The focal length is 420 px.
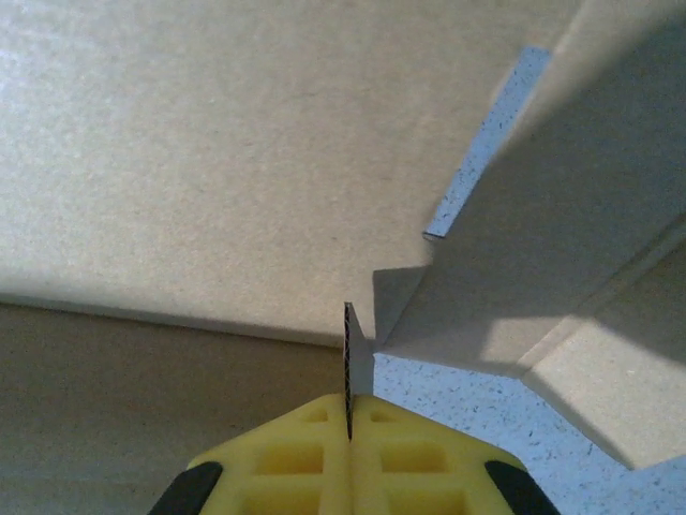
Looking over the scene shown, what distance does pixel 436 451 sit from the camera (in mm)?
70

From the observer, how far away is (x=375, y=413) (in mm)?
81

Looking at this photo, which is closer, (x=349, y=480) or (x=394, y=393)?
(x=349, y=480)

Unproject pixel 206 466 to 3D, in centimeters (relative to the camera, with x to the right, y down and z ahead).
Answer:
(-2.1, 3.1, 6.3)

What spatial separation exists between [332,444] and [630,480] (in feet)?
1.10

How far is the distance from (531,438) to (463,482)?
27.4 centimetres

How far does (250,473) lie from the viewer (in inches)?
2.45

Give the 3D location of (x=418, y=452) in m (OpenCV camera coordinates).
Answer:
(0.013, 0.033, 0.072)

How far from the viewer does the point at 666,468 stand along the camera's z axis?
30.5cm

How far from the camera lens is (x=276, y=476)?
60 mm

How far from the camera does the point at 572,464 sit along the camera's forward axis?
293 millimetres

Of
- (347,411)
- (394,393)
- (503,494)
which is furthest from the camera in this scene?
(394,393)

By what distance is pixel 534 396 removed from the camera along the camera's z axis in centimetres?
29.5

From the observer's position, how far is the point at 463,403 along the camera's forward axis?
0.28 metres

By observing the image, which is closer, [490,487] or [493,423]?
[490,487]

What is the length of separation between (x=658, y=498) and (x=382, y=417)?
34.2 cm

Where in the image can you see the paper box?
(214, 140)
